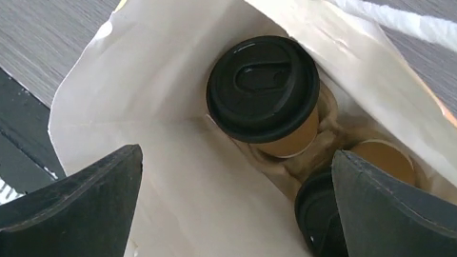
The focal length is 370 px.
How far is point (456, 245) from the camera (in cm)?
6.4
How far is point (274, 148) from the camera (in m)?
0.316
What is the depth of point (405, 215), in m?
0.084
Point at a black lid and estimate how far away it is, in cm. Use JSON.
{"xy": [263, 86], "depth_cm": 26.7}
